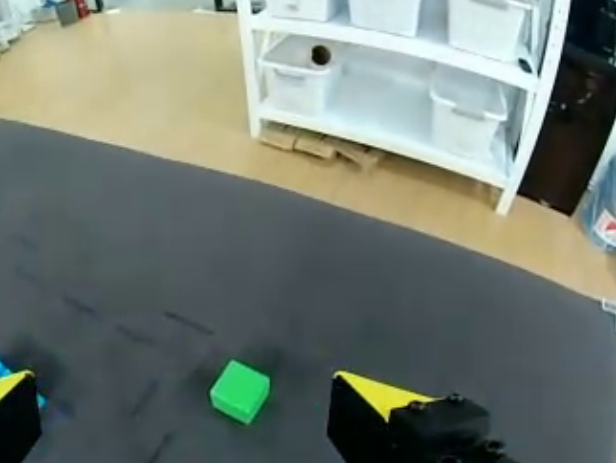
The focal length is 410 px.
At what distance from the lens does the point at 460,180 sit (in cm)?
158.6

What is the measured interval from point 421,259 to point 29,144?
56.2cm

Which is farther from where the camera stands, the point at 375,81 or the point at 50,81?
the point at 50,81

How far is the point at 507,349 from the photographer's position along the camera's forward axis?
1.031ft

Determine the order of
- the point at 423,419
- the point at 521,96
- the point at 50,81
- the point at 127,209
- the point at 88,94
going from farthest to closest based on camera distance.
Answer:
the point at 50,81
the point at 88,94
the point at 521,96
the point at 127,209
the point at 423,419

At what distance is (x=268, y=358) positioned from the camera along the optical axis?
301mm

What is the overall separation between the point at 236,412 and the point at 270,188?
250mm

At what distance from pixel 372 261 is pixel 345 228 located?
46mm

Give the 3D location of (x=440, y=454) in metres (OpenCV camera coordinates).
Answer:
(0.030, 0.044, 0.070)

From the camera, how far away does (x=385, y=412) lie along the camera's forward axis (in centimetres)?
8.8

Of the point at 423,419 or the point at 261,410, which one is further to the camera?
the point at 261,410

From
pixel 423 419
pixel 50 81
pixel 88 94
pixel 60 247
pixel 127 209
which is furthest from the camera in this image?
pixel 50 81

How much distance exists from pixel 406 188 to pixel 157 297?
1335mm

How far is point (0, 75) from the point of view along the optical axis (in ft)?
7.641

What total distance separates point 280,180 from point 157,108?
854 mm

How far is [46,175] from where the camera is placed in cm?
44.7

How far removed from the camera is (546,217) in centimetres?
147.4

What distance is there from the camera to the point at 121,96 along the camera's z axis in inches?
78.55

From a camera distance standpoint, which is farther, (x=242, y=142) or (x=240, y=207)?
(x=242, y=142)

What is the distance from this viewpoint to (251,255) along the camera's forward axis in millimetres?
371

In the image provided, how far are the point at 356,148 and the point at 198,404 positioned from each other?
1.453 metres

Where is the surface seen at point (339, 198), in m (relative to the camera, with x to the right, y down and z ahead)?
(0.118, -0.122, 1.487)

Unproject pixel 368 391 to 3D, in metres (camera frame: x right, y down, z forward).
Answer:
(0.017, 0.040, 0.099)
